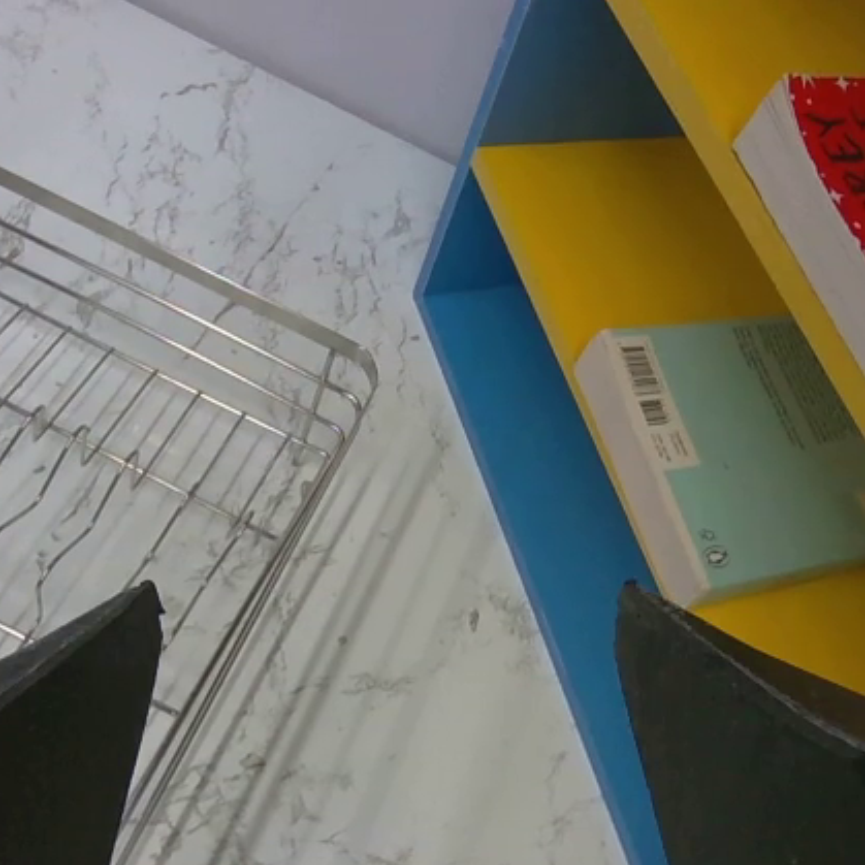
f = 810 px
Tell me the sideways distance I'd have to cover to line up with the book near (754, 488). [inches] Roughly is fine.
6 in right
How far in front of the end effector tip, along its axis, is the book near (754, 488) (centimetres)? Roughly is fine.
Approximately 15 cm
